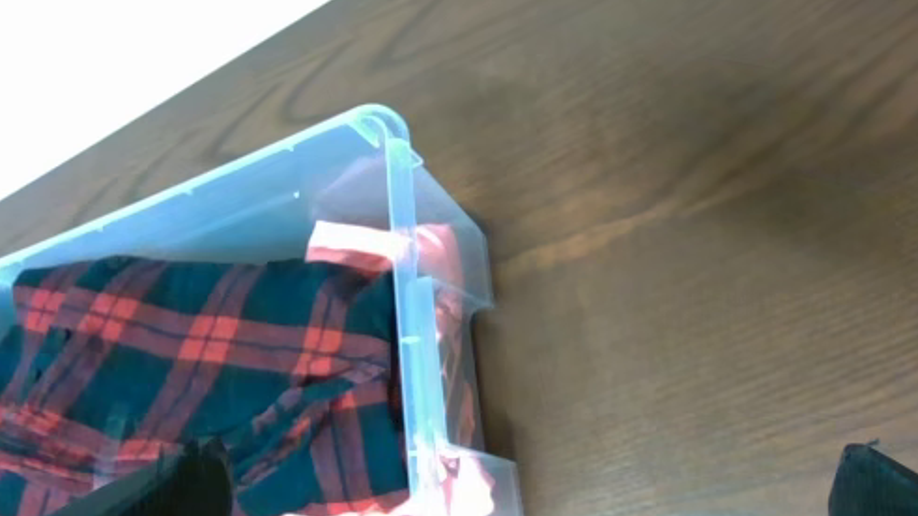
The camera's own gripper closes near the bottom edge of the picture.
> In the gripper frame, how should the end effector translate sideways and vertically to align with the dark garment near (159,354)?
You'd move 22.7 centimetres left and 12.8 centimetres down.
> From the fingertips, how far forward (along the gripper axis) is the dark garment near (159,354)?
23.8 centimetres from the fingertips.
